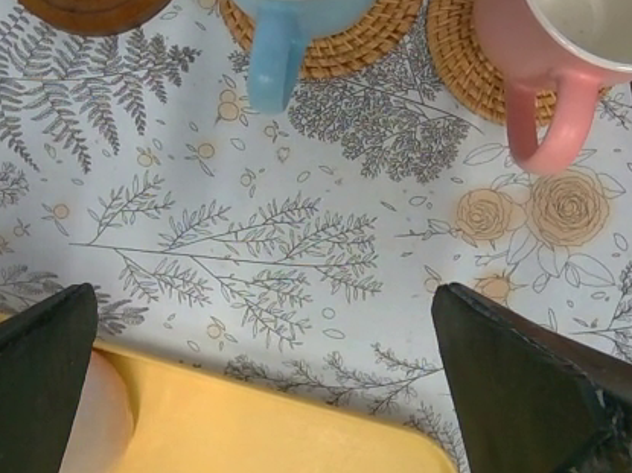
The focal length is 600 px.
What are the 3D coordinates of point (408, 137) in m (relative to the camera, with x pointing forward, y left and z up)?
(0.307, -0.047, 0.050)

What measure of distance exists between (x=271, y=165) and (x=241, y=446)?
0.497 feet

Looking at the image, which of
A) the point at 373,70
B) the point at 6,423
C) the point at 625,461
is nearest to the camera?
the point at 625,461

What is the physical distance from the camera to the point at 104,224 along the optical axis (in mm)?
317

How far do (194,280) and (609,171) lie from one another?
21.8cm

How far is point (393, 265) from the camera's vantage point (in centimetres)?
31.2

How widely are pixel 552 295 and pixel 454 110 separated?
0.106 meters

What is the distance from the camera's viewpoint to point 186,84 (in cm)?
31.0

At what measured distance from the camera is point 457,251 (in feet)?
1.019

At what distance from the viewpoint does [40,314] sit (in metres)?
0.114

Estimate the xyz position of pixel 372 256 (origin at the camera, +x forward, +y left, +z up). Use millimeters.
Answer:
(312, -28, -10)

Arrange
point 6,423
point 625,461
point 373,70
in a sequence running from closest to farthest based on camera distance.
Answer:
point 625,461, point 6,423, point 373,70

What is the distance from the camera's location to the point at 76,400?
12.9 cm

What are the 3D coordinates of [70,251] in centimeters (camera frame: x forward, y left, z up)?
(31.9, 13.5, -0.8)

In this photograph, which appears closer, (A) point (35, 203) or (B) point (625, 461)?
(B) point (625, 461)

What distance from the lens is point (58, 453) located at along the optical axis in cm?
12.1

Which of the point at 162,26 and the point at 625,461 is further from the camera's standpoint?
the point at 162,26

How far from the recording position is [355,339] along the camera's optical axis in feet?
1.036

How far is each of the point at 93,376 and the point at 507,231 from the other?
0.220 meters

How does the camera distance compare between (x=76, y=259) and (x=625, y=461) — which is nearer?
(x=625, y=461)

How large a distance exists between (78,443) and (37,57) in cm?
20.3

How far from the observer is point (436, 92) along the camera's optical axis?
1.001 ft

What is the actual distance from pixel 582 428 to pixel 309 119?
0.244 meters
